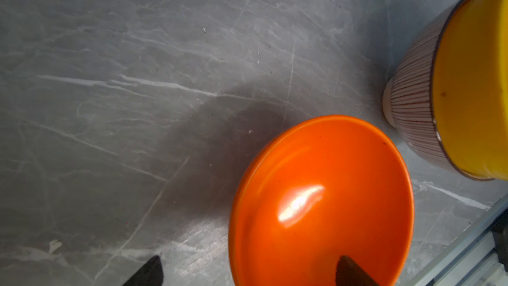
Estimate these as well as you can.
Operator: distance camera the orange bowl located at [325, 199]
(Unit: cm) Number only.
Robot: 14.3
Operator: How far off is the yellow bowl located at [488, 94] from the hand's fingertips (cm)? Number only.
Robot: 13.6
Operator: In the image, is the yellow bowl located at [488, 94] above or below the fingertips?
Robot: above
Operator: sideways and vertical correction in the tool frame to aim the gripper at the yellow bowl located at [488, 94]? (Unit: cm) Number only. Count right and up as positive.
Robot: (11.2, 6.8)
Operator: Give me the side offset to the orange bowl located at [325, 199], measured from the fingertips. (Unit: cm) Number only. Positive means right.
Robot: 5.2
